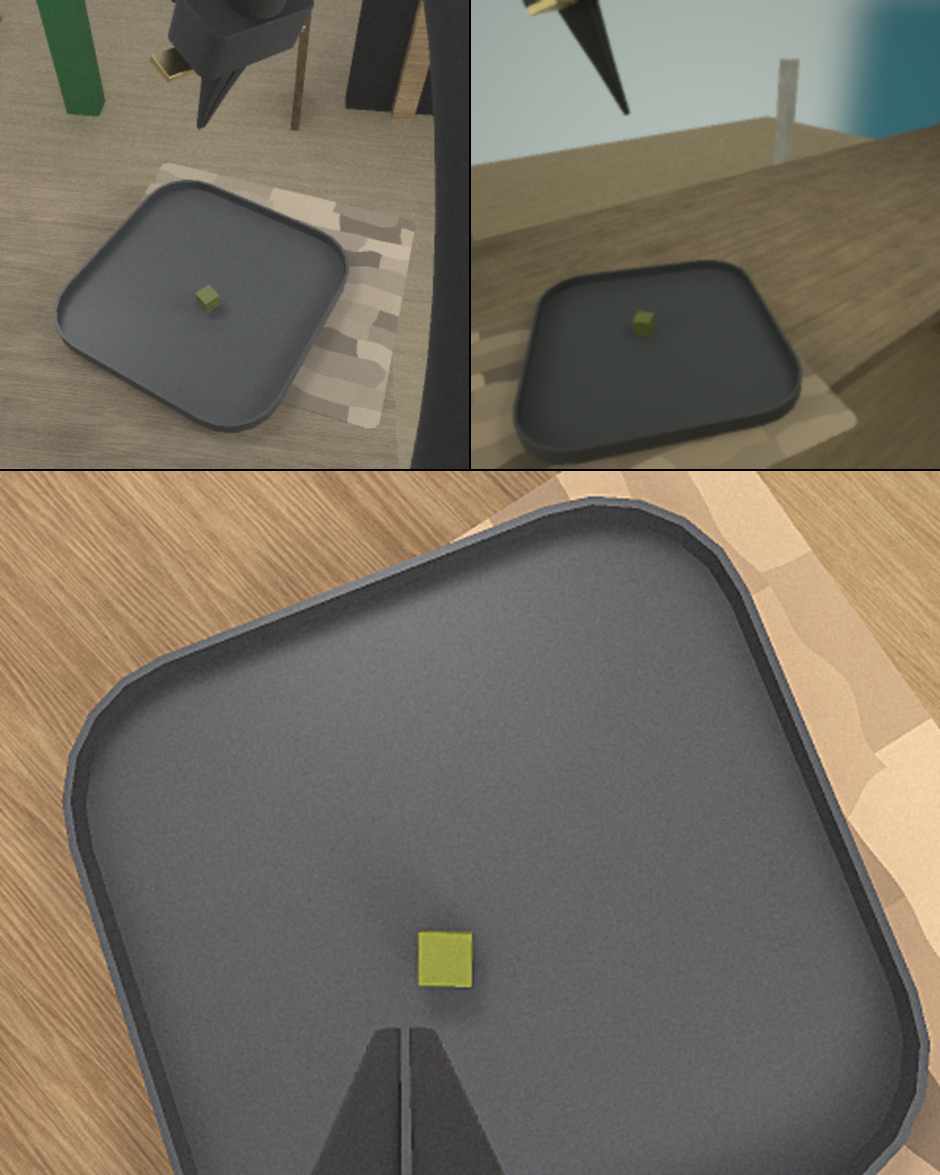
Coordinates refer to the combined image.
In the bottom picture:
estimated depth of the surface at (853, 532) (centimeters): 133.4
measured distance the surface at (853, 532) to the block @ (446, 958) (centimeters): 120.8
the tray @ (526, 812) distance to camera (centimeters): 39.0
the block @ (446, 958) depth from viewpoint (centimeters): 36.5
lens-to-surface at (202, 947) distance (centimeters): 38.9
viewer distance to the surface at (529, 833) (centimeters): 38.9
